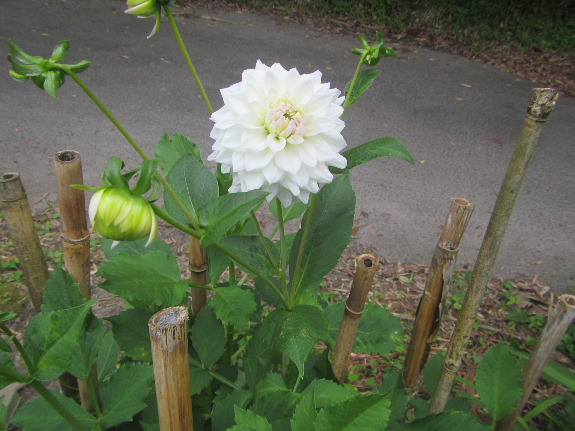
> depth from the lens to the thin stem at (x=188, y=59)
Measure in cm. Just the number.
46.1
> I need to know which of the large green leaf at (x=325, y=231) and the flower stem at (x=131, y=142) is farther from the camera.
large green leaf
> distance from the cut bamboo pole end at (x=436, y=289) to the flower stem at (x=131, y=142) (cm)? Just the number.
37.5
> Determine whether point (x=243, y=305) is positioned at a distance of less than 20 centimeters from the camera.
no
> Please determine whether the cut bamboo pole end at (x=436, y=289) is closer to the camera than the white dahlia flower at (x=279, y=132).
no
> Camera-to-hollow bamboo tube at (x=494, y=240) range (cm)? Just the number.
52.6
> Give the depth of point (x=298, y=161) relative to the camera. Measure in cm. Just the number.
42.8
